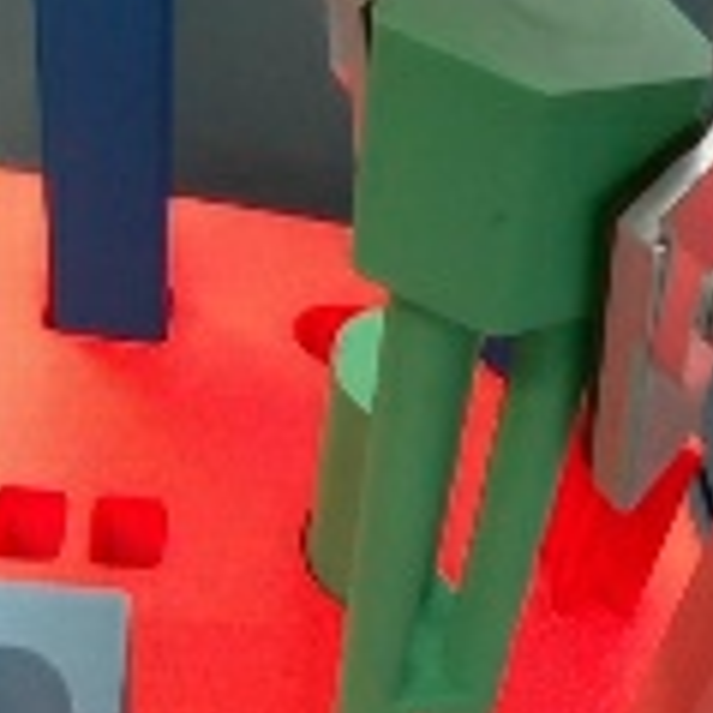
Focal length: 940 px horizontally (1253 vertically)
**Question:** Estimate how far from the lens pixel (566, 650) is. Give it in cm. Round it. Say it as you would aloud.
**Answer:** twenty-five centimetres

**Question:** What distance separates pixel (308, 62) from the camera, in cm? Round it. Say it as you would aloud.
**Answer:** thirty-eight centimetres

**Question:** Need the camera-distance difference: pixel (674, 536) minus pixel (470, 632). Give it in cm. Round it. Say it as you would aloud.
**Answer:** eleven centimetres

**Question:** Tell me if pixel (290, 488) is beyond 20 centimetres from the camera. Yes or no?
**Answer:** yes

